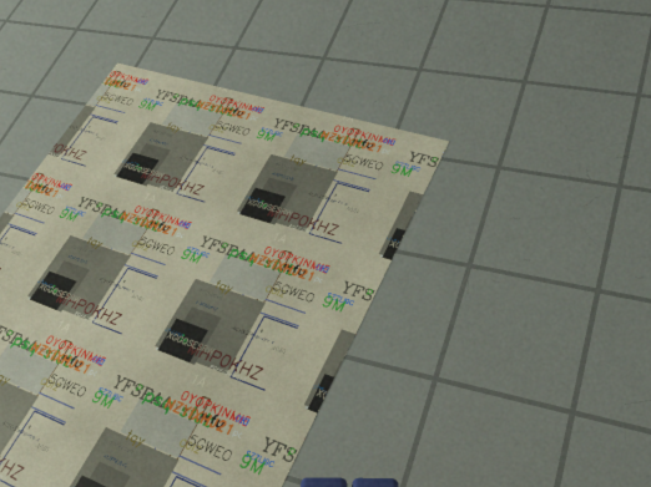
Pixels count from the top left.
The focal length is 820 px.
Of the two, the point at (122,436) and the point at (35,186), the farther is the point at (35,186).
The estimated depth of the point at (459,245) from the camera is 14.7 inches.
In this image, the depth of the point at (545,218) is roughly 14.6 inches.
The estimated depth of the point at (331,234) from the camera is 15.4 inches.
From the point at (35,186) to the point at (331,234) it is 6.8 inches.
A straight line from the point at (467,269) to the point at (459,245) would be 0.5 inches long.
